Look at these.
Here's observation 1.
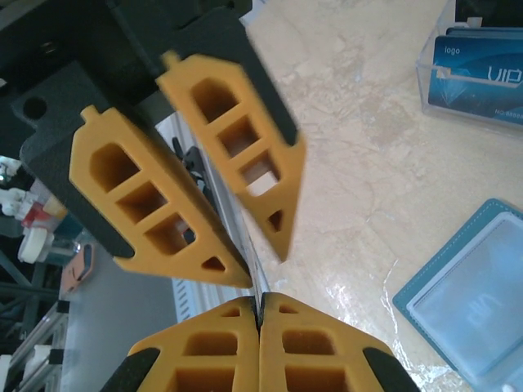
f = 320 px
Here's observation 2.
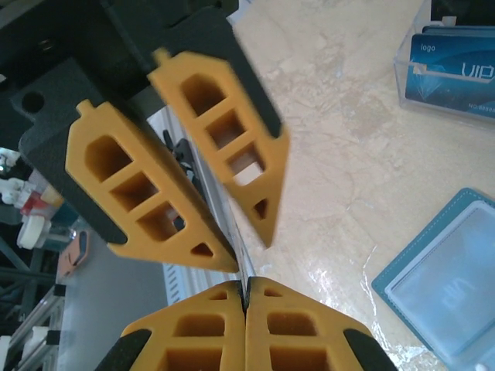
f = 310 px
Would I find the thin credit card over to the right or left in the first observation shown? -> Right
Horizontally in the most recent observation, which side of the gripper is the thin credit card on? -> Right
